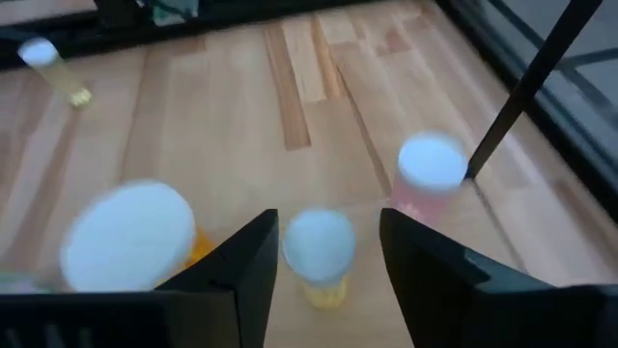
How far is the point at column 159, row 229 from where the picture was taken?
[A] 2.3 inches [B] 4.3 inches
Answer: B
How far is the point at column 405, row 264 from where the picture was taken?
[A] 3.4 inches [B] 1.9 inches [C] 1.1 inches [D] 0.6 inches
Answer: A
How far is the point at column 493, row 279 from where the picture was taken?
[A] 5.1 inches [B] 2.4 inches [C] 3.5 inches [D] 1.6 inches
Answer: B
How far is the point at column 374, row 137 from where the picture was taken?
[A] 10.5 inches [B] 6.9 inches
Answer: A
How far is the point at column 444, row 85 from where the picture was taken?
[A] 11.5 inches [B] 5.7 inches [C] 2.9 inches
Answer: A
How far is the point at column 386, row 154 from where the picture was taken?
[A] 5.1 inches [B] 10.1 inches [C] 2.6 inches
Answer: B
